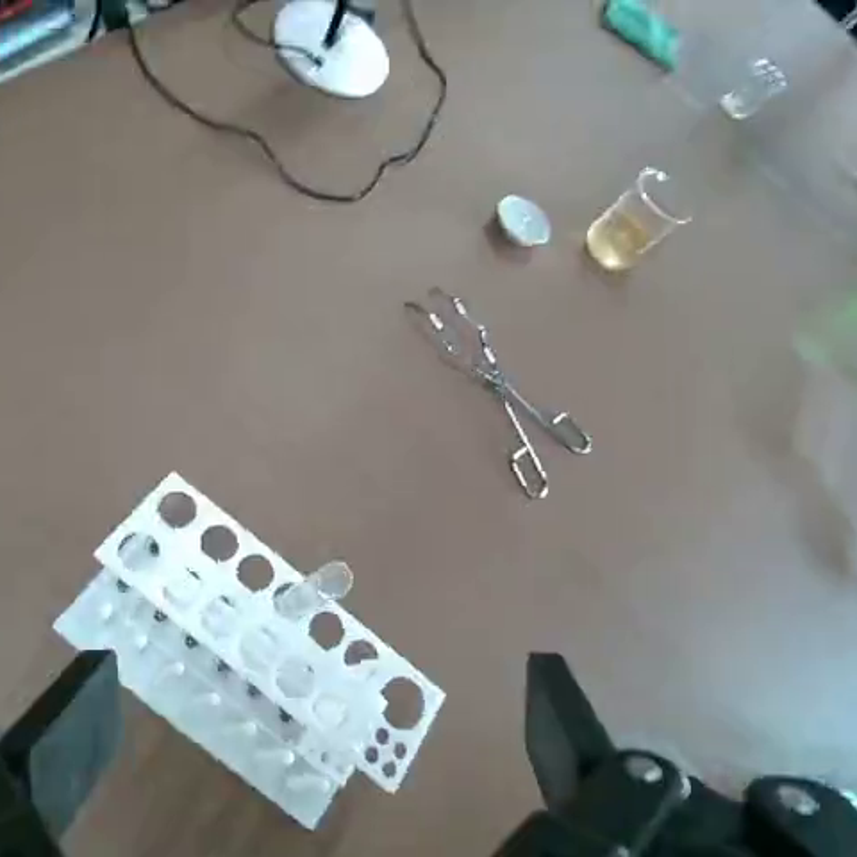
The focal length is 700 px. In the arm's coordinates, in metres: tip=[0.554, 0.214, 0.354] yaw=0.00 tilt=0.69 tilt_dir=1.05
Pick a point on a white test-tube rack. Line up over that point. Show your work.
White test-tube rack: at (247, 650)
Where the gripper would land: (157, 737)
Error right in the image ≈ 0.035 m
Error up in the image ≈ 0.042 m
Image right, in the arm's axes = (cos(yaw), sin(yaw)) = (cos(0.00), sin(0.00)) = (1.000, 0.000)
Image up, in the arm's axes = (-sin(yaw), cos(yaw)) = (0.000, 1.000)
Move = error right · image right + error up · image up = 0.035 · (1.000, 0.000) + 0.042 · (0.000, 1.000) = (0.035, 0.042) m
New position = tip + move = (0.554, 0.214) + (0.035, 0.042) = (0.589, 0.256) m
Distance to move = √(0.035² + 0.042²) = 0.055 m
Lined up to begin with (within 0.02 m)? 0.055 ≥ 0.02, so no
